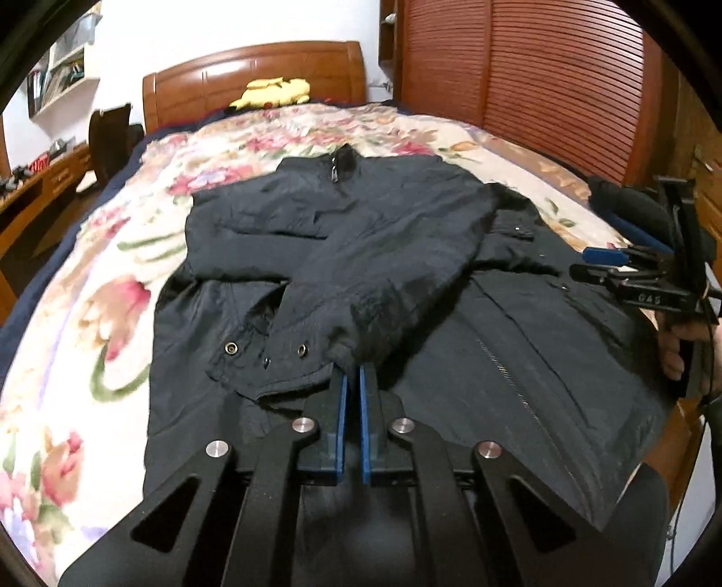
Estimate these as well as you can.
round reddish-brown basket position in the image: no round reddish-brown basket in view
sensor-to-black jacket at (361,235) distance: 288 mm
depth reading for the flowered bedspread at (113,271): 289 mm
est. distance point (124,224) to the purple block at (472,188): no purple block in this image
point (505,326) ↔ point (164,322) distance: 299 mm
